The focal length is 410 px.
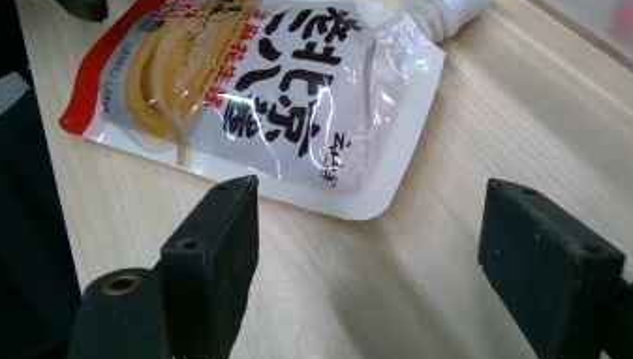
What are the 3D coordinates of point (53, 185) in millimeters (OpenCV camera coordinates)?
(-163, 3, 257)

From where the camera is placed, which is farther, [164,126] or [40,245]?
[40,245]

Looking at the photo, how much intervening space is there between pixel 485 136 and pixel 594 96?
34 millimetres

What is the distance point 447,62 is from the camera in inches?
5.61

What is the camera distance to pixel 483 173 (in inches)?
4.85

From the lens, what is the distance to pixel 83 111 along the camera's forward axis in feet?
0.607

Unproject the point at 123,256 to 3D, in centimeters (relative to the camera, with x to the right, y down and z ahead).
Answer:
(-7.4, 3.0, 15.9)

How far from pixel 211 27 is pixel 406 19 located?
7.7 centimetres

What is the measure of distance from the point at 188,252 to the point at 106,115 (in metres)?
0.139

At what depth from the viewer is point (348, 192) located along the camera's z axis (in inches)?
5.25

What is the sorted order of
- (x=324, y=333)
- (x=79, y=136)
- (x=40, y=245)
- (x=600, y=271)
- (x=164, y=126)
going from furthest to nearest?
(x=40, y=245) > (x=79, y=136) > (x=164, y=126) > (x=324, y=333) > (x=600, y=271)

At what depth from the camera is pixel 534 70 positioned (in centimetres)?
13.0

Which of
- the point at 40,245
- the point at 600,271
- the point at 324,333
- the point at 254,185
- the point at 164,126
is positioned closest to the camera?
the point at 600,271

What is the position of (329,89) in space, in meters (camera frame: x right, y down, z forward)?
(0.005, -0.030, 0.137)

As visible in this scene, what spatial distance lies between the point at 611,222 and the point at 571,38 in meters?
0.063

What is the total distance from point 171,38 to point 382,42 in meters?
0.087

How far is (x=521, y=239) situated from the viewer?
0.262ft

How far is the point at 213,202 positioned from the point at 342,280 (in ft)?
0.185

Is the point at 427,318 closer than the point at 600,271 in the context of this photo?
No

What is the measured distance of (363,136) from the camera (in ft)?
0.444

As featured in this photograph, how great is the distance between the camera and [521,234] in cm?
8.0

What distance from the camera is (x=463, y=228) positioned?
11.9 centimetres

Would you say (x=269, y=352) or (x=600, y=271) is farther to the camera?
(x=269, y=352)
